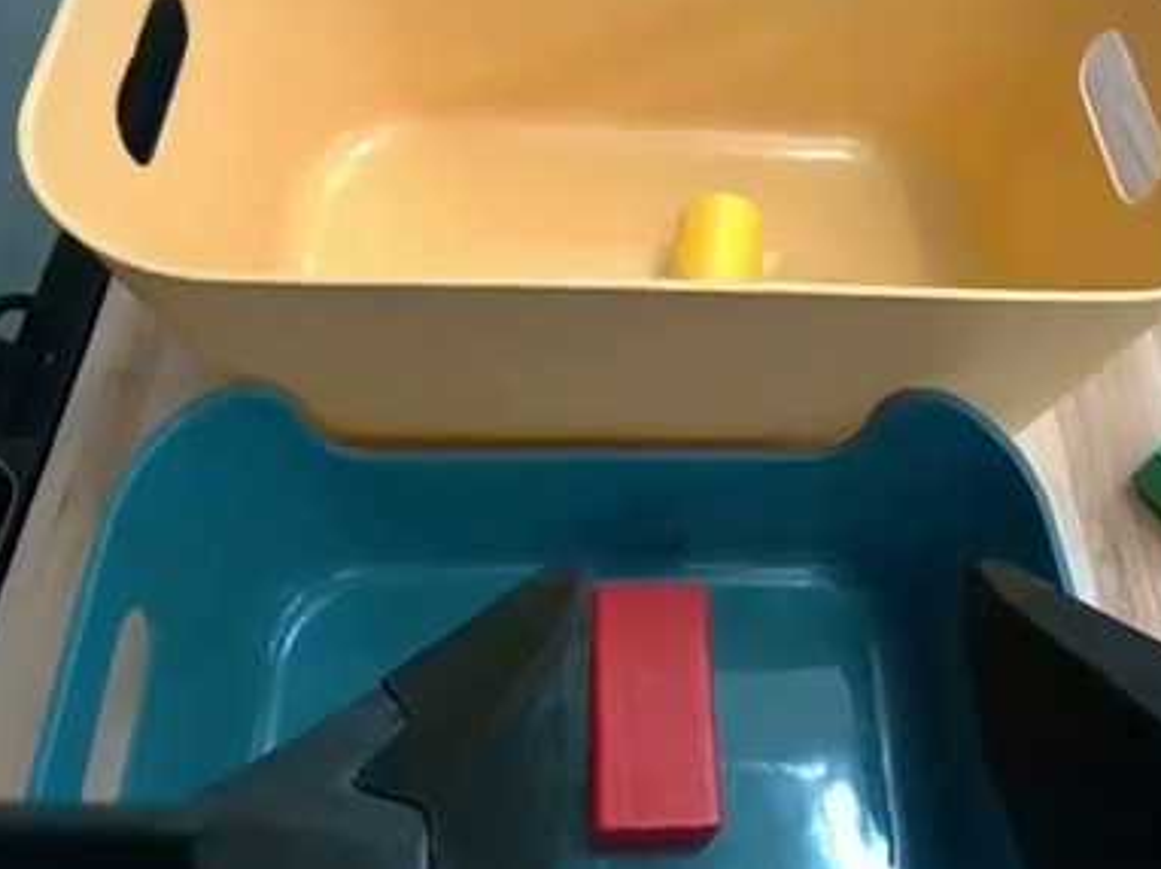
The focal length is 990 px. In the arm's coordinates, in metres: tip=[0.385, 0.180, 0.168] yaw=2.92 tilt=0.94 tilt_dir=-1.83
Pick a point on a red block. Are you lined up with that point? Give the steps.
Red block: at (651, 709)
Spot straight below the gripper: (685, 865)
Error right in the image ≈ -0.010 m
Error up in the image ≈ 0.032 m
Image right, in the arm's axes = (cos(yaw), sin(yaw)) = (cos(2.92), sin(2.92)) = (-0.976, 0.220)
Image up, in the arm's axes = (-sin(yaw), cos(yaw)) = (-0.220, -0.976)
Move = error right × image right + error up × image up = -0.010 × (-0.976, 0.220) + 0.032 × (-0.220, -0.976) = (0.003, -0.033) m
New position = tip + move = (0.385, 0.180) + (0.003, -0.033) = (0.388, 0.147) m
Length of the move = √(0.003² + (-0.033)²) = 0.033 m
Lined up (within 0.02 m)? 0.033 ≥ 0.02, so no
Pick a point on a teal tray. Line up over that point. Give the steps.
Teal tray: at (192, 618)
Spot straight below the gripper: (685, 865)
Error right in the image ≈ -0.116 m
Error up in the image ≈ 0.043 m
Image right, in the arm's axes = (cos(yaw), sin(yaw)) = (cos(2.92), sin(2.92)) = (-0.976, 0.220)
Image up, in the arm's axes = (-sin(yaw), cos(yaw)) = (-0.220, -0.976)
Move = error right × image right + error up × image up = -0.116 × (-0.976, 0.220) + 0.043 × (-0.220, -0.976) = (0.104, -0.067) m
New position = tip + move = (0.385, 0.180) + (0.104, -0.067) = (0.489, 0.113) m
Length of the move = √(0.104² + (-0.067)²) = 0.124 m
Lined up to begin with (within 0.02 m)? 0.124 ≥ 0.02, so no
